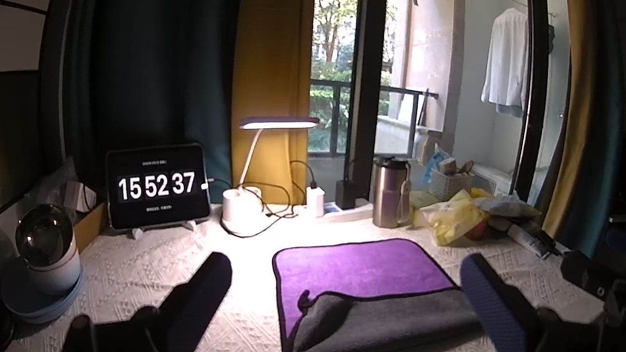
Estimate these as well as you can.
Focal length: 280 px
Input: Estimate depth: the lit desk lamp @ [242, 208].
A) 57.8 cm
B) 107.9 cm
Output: A
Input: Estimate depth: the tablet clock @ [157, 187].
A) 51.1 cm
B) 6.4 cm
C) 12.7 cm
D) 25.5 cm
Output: A
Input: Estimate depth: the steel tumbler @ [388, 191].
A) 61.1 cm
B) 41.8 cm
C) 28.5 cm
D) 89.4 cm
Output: A
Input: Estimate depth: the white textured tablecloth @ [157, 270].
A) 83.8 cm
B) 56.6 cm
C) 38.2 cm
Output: C
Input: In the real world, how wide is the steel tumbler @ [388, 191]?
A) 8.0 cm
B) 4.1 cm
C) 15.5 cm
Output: A
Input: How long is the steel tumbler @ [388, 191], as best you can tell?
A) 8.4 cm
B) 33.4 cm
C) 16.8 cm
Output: C
